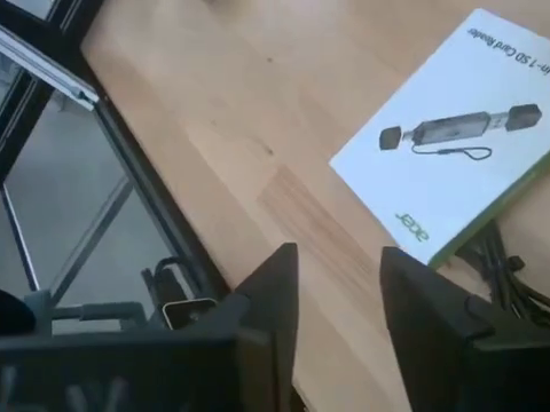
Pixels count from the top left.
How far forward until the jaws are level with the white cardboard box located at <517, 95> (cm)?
8.6
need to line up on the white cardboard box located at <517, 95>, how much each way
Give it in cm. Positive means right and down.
[+8.3, -4.2]
